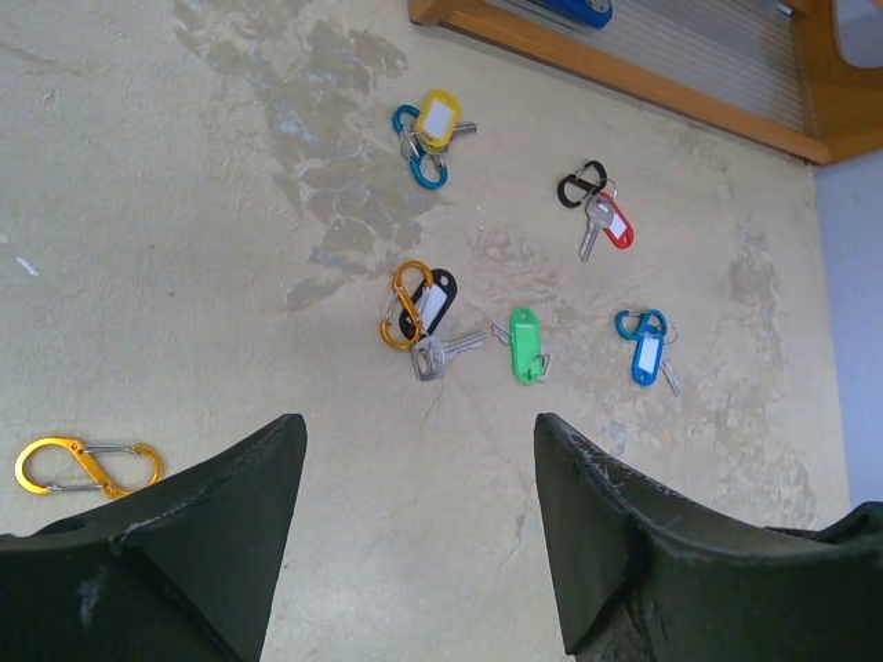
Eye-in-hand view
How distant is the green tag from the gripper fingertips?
About 7.9 inches.
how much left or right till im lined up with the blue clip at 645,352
Right: 6.2 inches.
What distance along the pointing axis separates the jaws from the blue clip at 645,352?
About 7.0 inches.
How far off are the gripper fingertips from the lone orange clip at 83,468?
About 6.4 inches.
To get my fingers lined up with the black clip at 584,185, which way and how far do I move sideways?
Right: 4.2 inches.
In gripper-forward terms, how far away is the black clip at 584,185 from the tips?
About 10.1 inches.
